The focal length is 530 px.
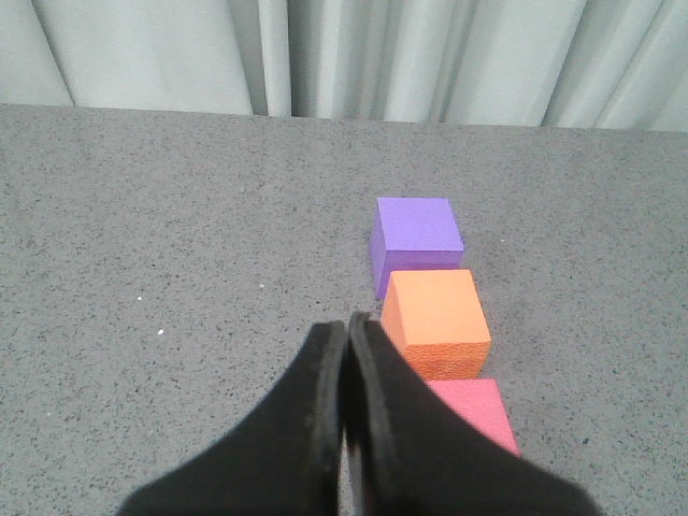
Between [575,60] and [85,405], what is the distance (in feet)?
1.965

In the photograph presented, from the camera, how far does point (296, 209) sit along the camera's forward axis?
503 mm

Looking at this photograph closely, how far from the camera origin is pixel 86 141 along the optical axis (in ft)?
1.796

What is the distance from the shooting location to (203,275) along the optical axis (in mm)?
435

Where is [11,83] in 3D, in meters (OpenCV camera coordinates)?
(-0.356, -0.161, 0.567)

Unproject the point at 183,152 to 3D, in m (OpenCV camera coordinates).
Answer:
(-0.168, -0.085, 0.548)

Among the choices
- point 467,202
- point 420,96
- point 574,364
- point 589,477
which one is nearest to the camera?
point 589,477

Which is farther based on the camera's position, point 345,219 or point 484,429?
point 345,219

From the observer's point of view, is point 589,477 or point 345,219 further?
point 345,219

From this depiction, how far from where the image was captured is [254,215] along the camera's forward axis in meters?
0.492

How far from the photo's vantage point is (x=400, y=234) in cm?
40.6

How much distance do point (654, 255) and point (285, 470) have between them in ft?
1.731

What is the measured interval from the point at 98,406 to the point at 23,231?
0.627ft

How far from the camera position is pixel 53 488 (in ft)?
1.025

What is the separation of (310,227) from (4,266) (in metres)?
0.250

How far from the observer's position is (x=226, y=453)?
0.067m

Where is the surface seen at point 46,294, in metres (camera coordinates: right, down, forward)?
(-0.230, 0.046, 0.410)

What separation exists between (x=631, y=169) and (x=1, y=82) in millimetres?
693

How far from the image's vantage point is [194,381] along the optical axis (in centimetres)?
36.9

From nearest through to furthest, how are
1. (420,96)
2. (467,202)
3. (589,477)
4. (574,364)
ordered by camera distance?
(589,477) → (574,364) → (467,202) → (420,96)

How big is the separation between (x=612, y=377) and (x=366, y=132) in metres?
0.352

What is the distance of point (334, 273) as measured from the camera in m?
0.449

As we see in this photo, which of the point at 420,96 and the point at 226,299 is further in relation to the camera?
the point at 420,96
